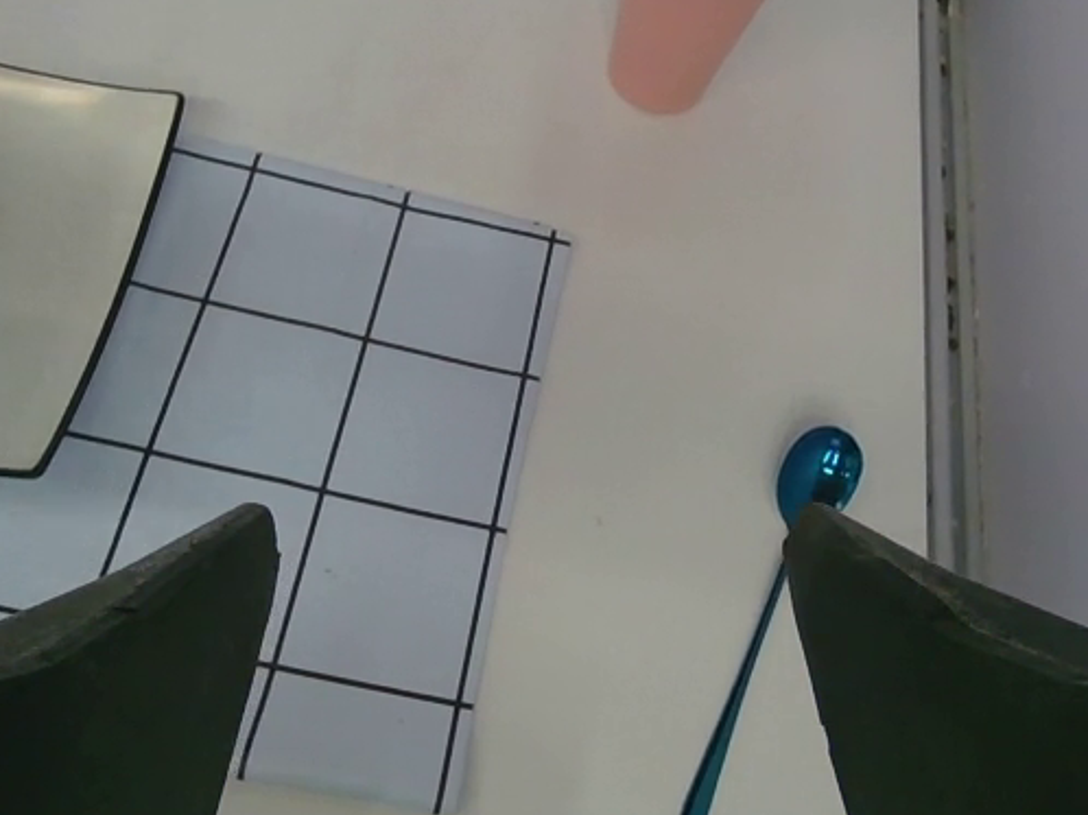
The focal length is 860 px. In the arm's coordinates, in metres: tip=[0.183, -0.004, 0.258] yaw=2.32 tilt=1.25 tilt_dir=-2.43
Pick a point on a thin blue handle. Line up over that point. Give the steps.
Thin blue handle: at (704, 783)
Going straight down, the gripper lands at: (460, 652)
Offset right in the picture ~ 0.112 m
Offset up in the picture ~ -0.056 m
Picture right, in the arm's axes = (cos(yaw), sin(yaw)) = (cos(2.32), sin(2.32)) = (-0.681, 0.732)
Picture up, in the arm's axes = (-sin(yaw), cos(yaw)) = (-0.732, -0.681)
Move = offset right * picture right + offset up * picture up = 0.112 * (-0.681, 0.732) + (-0.056) * (-0.732, -0.681) = (-0.035, 0.120) m
Goal = tip + move = (0.183, -0.004) + (-0.035, 0.120) = (0.148, 0.116) m
Length of the move = sqrt((-0.035)**2 + 0.120**2) = 0.125 m
Lined up before moving (within 0.02 m)? 0.125 >= 0.02, so no
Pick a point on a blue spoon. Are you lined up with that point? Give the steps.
Blue spoon: at (822, 468)
Going straight down, the gripper lands at: (460, 652)
Offset right in the picture ~ 0.174 m
Offset up in the picture ~ 0.088 m
Picture right, in the arm's axes = (cos(yaw), sin(yaw)) = (cos(2.32), sin(2.32)) = (-0.681, 0.732)
Picture up, in the arm's axes = (-sin(yaw), cos(yaw)) = (-0.732, -0.681)
Move = offset right * picture right + offset up * picture up = 0.174 * (-0.681, 0.732) + 0.088 * (-0.732, -0.681) = (-0.183, 0.067) m
Goal = tip + move = (0.183, -0.004) + (-0.183, 0.067) = (0.000, 0.063) m
Length of the move = sqrt((-0.183)**2 + 0.067**2) = 0.195 m
Lined up (within 0.02 m)? 0.195 >= 0.02, so no
